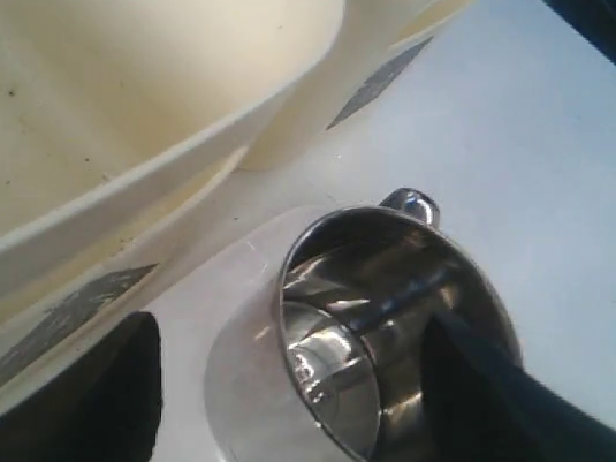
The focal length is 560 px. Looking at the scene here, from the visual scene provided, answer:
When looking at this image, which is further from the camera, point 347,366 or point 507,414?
point 347,366

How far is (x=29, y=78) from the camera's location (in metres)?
0.248

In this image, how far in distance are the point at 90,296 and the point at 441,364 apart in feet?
0.299

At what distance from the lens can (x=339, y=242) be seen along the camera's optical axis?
197 millimetres

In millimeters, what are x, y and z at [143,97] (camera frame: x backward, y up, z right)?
(-228, 55, -68)

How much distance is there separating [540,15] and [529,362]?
0.381 meters

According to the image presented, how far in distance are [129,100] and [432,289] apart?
0.145 meters

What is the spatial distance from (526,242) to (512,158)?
7.2cm

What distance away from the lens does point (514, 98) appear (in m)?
0.442

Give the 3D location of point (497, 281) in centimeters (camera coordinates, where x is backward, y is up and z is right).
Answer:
(-32.5, -2.8, 10.6)

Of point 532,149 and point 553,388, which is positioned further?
point 532,149

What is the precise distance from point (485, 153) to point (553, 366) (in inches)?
5.73

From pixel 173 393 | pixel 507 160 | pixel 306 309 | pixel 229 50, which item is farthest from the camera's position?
pixel 507 160

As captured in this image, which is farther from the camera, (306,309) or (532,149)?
(532,149)

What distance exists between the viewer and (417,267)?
201 mm

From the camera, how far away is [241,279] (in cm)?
23.6

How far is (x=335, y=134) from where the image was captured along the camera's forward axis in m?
0.329

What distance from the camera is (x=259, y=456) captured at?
207 millimetres

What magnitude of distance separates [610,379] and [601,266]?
0.081m

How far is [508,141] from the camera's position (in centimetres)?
40.7

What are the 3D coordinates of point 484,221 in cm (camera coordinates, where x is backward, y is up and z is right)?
(-34.8, 0.6, 10.6)

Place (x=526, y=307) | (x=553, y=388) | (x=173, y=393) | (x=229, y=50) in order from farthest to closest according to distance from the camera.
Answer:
(x=526, y=307) → (x=553, y=388) → (x=173, y=393) → (x=229, y=50)

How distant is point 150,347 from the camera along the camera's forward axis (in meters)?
0.108
